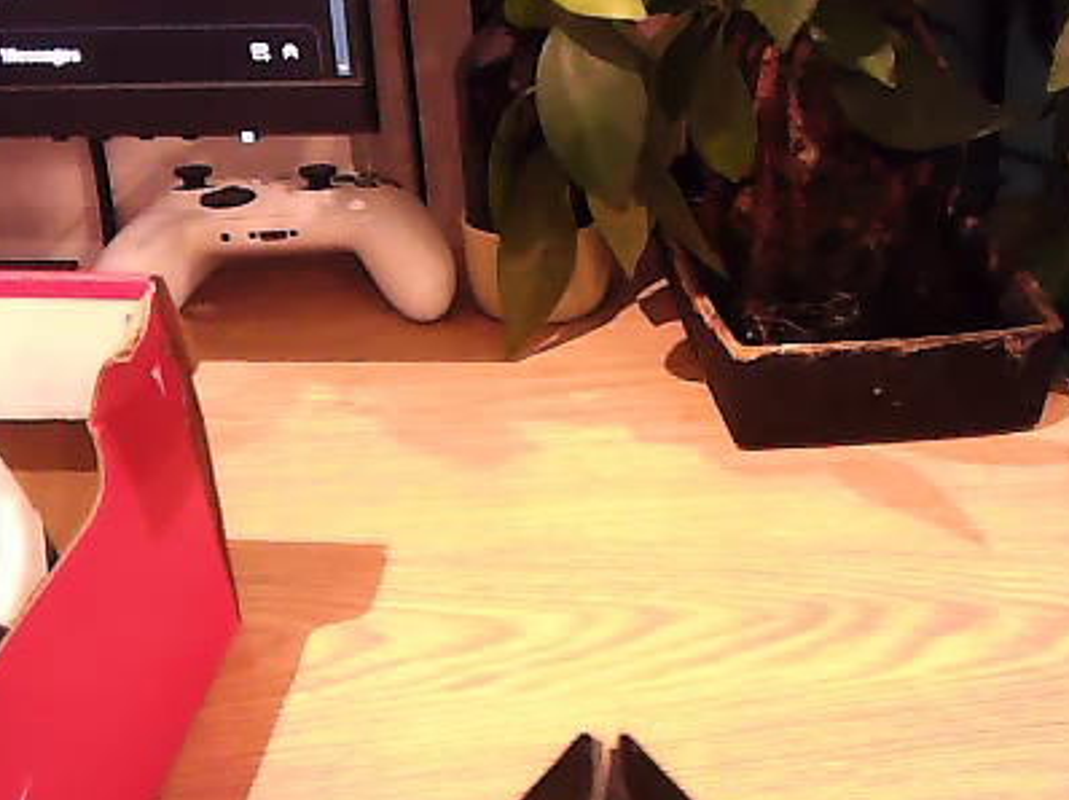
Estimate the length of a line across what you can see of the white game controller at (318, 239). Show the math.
Physical span ≈ 14.5 cm
Edges: (124, 226), (448, 248)
Span in the image = √((448 - 124)² + (248 - 226)²) = 325 px
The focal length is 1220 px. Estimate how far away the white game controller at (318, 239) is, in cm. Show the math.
Distance from the camera = focal length × physical span / span in the image = 1220 × 14.5 / 325 = 54.4 cm
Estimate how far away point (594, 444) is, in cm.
46.1
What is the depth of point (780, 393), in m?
0.440
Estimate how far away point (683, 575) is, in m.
0.387
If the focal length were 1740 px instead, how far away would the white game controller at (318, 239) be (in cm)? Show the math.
Distance from the camera = focal length × physical span / span in the image = 1740 × 14.5 / 325 = 77.6 cm
